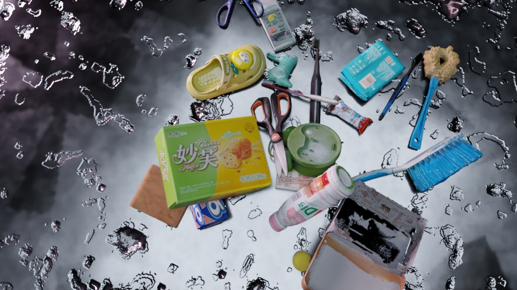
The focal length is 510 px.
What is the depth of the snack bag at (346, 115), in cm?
115.7
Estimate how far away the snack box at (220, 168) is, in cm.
105.5
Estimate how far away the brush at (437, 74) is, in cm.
117.0
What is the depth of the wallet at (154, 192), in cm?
111.0
